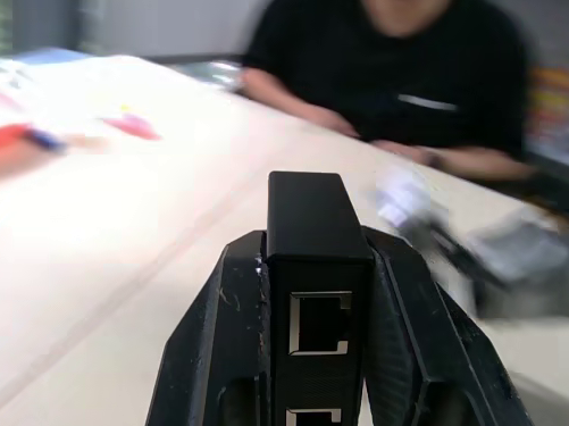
Is pixel [144, 144] at less than 200 mm from the camera? Yes or no?
Answer: no
camera to pixel [143, 256] distance pls
Use mm.
Answer: about 330 mm
Determine whether pixel [253, 44] is positioned farther from the camera than pixel [278, 209]. Yes or no?
Answer: yes
